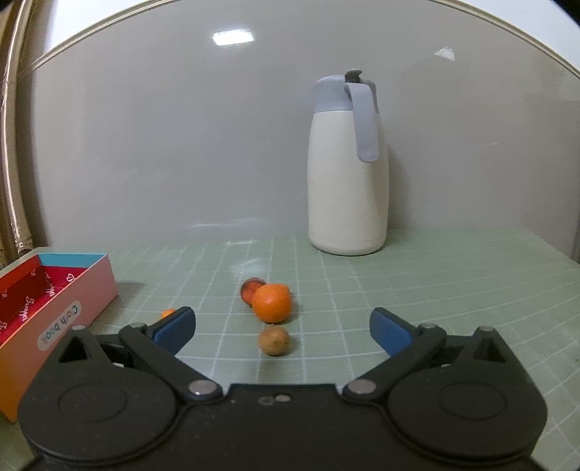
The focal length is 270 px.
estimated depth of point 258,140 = 47 centimetres
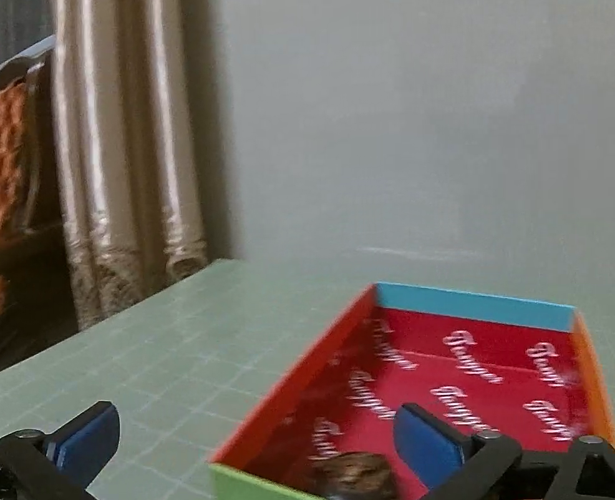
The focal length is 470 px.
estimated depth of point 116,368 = 36 centimetres
